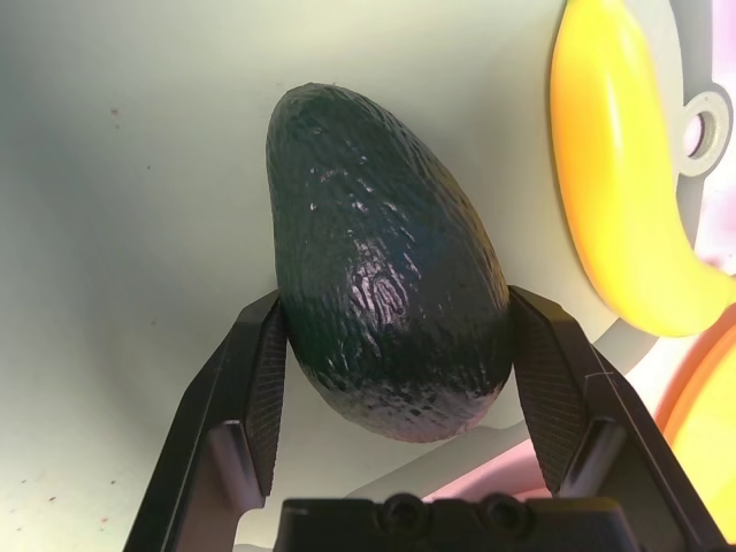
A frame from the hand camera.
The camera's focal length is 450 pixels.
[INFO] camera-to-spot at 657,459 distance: 0.07 metres
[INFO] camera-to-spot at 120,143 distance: 0.11 metres
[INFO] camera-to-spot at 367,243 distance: 0.10 metres
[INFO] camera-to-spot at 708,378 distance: 0.23 metres
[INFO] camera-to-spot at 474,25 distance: 0.14 metres
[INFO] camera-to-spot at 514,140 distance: 0.16 metres
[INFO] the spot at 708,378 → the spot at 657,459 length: 0.20 metres
